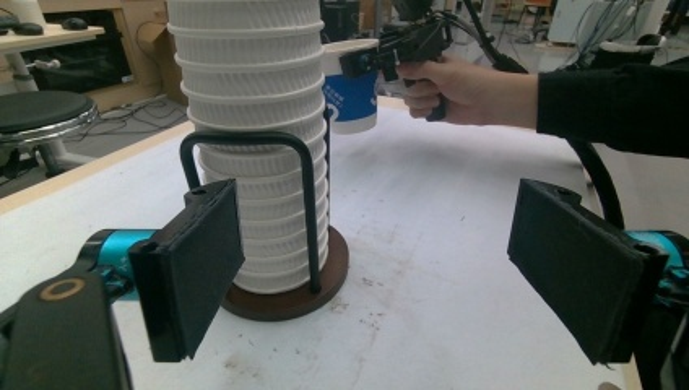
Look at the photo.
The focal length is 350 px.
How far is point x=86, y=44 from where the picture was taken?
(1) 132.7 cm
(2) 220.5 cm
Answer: (2)
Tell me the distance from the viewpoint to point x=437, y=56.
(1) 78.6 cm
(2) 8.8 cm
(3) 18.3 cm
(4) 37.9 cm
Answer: (4)
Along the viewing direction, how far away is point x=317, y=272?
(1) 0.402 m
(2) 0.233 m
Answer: (2)
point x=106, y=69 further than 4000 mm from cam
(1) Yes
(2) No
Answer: (2)
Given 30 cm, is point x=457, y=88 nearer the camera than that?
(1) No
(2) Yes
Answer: (1)
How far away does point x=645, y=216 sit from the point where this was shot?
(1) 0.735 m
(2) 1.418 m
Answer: (2)
